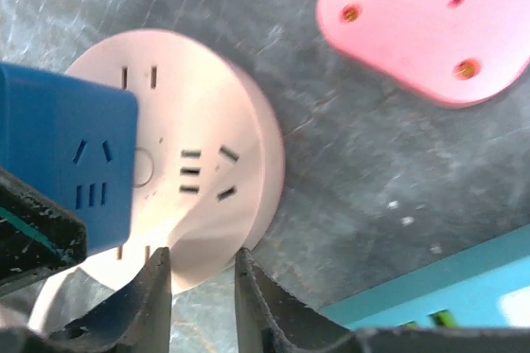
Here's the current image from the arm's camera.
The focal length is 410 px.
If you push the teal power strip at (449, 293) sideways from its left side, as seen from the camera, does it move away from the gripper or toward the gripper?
Away from the gripper.
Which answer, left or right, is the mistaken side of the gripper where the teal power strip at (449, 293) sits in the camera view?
Left.
